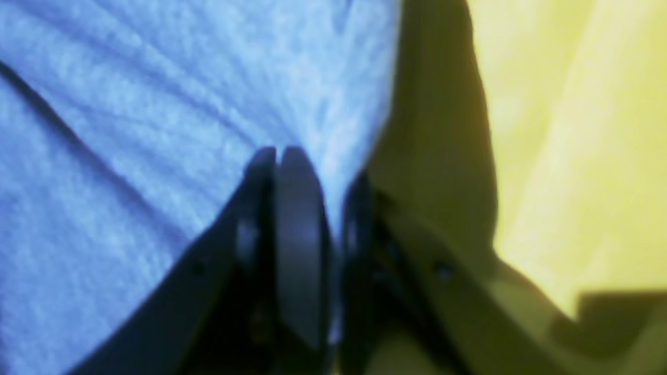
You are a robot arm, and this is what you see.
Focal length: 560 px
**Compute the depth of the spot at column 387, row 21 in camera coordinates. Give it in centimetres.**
~11.5 cm

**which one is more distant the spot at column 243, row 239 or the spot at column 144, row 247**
The spot at column 144, row 247

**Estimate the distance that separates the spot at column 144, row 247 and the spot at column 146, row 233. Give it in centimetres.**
~0.4 cm

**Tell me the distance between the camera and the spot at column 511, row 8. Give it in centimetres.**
~15.9 cm

